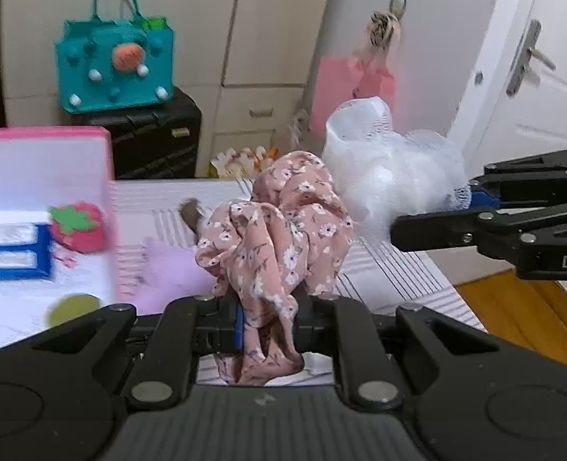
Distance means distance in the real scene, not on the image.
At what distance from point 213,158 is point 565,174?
1.285m

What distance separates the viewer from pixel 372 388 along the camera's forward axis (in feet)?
0.215

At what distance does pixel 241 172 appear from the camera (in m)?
1.343

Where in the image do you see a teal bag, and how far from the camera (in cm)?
(115, 70), 80.0 cm

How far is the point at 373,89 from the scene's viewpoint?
97.7 cm

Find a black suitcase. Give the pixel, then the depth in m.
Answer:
(160,134), 0.941 m

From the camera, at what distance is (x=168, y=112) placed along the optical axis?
93.7 cm

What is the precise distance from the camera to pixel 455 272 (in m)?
1.398

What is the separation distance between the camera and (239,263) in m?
0.121

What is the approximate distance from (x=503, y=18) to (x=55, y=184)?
3.097ft

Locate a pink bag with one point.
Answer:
(353, 92)

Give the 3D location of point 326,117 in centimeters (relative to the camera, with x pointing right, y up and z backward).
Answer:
(13.6, 34.8, -116.0)

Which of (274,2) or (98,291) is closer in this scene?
(98,291)

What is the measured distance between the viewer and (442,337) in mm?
91

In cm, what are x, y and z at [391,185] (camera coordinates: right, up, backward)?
(5.2, 2.1, -18.1)

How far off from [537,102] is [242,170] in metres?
1.016

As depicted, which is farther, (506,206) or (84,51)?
(84,51)

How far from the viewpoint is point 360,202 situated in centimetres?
18.4

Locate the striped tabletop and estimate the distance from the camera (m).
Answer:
(402, 279), 0.461 m

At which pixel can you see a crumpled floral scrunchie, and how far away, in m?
(276, 233), 0.128 m

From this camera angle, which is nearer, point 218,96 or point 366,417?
point 366,417

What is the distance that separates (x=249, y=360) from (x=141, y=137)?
0.916 meters
